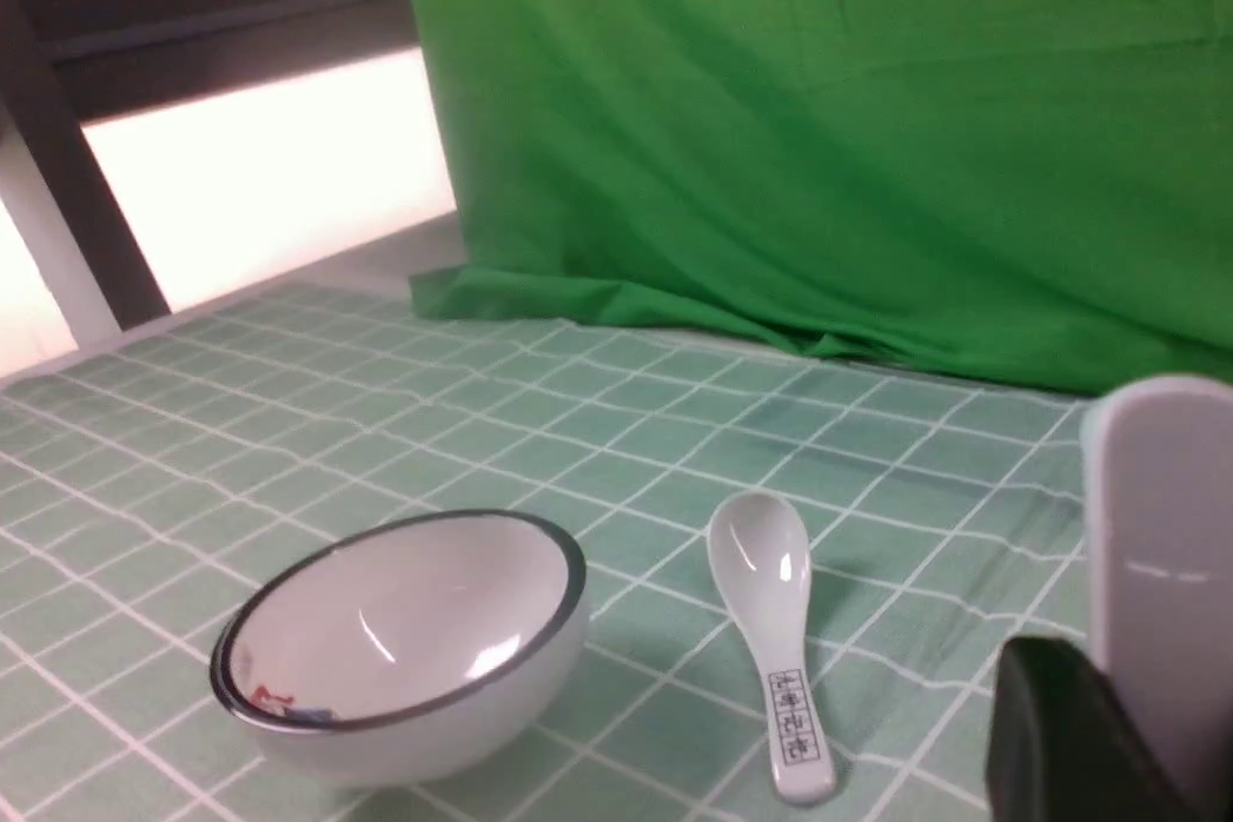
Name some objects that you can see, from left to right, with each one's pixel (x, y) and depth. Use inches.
1. white bowl: [416, 649], 14.3 in
2. white spoon: [760, 561], 15.7 in

